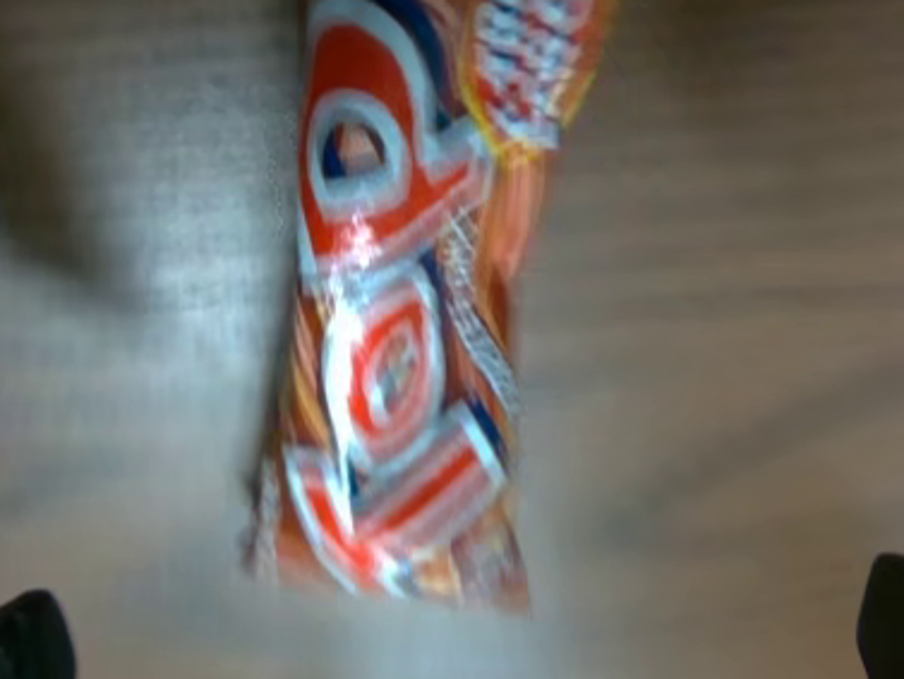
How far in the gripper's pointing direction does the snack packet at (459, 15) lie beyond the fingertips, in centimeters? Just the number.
2.5

